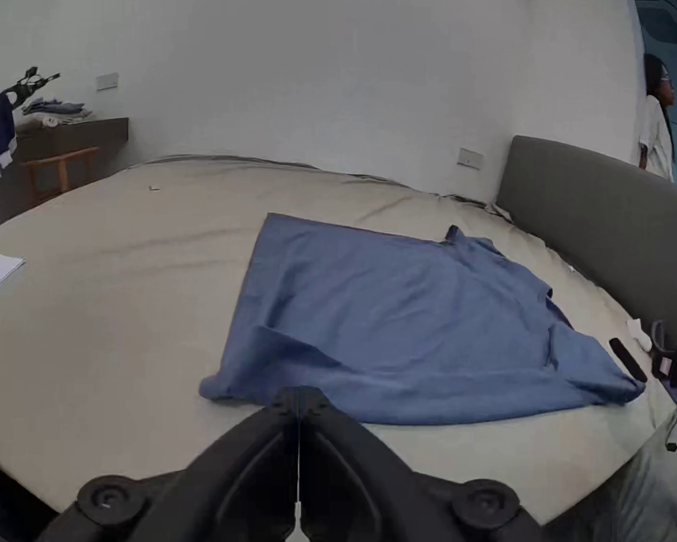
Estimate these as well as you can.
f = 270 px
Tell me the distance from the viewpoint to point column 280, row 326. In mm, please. Looks like 300 mm.
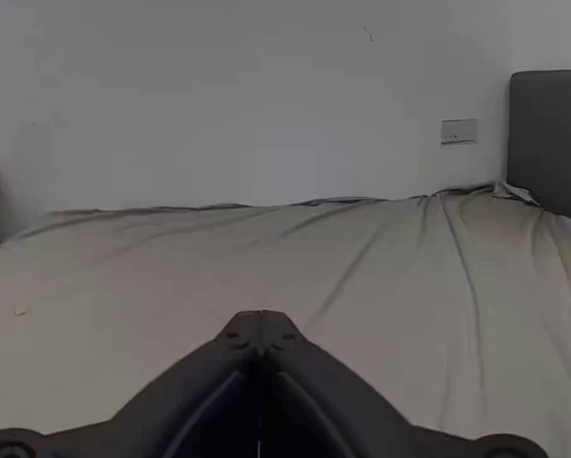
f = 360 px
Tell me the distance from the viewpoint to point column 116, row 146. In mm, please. Looks like 1256 mm.
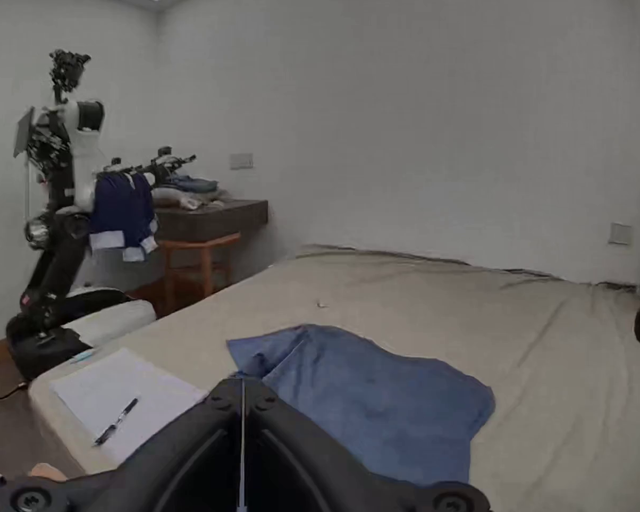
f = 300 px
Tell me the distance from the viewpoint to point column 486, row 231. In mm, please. Looks like 1362 mm.
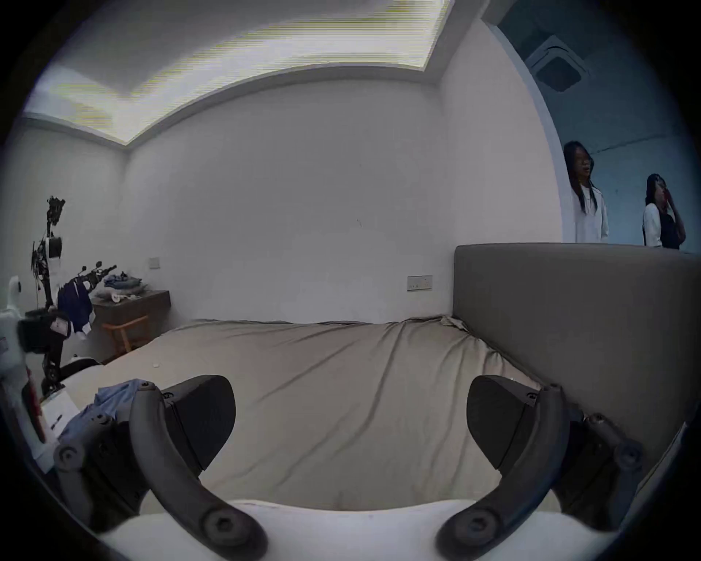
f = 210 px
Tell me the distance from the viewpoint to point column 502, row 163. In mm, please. Looks like 755 mm.
